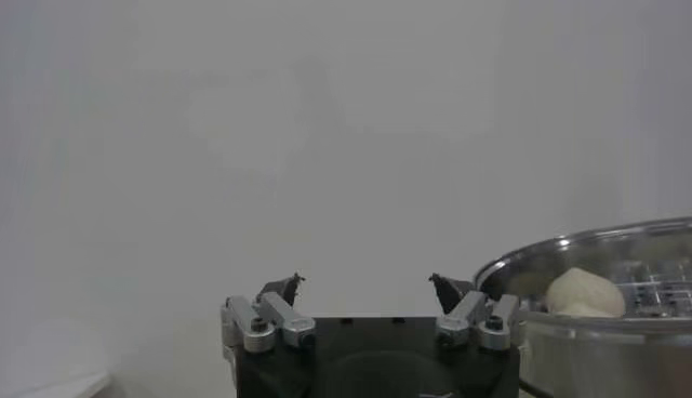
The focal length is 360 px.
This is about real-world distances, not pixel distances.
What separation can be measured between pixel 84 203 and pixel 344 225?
467 mm

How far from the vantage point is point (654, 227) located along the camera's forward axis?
1.339 ft

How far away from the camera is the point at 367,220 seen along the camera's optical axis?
0.640m

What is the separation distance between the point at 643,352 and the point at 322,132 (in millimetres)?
521

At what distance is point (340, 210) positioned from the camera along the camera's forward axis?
639 mm

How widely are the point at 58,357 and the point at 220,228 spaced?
14.82 inches

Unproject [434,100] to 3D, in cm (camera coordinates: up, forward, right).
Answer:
(17.8, 63.2, 15.4)

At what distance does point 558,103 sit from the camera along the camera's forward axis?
2.065 ft

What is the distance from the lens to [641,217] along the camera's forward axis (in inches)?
24.92

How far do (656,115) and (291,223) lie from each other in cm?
68.1

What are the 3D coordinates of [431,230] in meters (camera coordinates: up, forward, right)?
(-0.055, 0.641, 0.152)

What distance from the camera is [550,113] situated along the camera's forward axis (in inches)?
24.81

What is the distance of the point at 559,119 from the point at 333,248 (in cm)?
46.5

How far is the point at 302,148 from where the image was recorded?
634 mm

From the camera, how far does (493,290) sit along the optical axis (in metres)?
0.404

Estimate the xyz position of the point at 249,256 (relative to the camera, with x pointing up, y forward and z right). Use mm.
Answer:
(-101, 640, -177)

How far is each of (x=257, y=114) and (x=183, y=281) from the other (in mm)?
330

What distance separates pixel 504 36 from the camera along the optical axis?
62.7 centimetres
